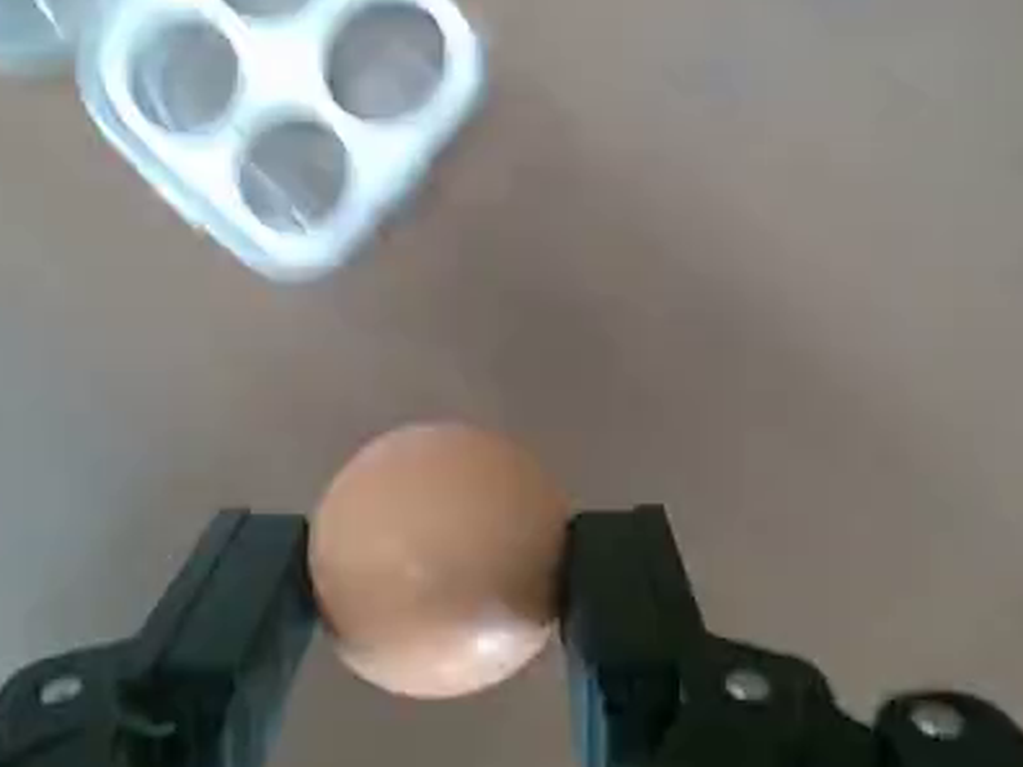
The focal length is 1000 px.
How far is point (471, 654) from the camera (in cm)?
12.3
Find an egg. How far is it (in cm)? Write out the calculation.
Pixel: (437, 556)
Edge pixels: (418, 699), (449, 422)
Size in the image = √((449 − 418)² + (699 − 422)²) = 279 px
Real size ≈ 3.5 cm
Depth = focal length × real size / size in the image = 1000 × 3.5 / 279 = 12.5 cm
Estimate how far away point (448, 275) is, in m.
0.340
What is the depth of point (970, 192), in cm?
31.2
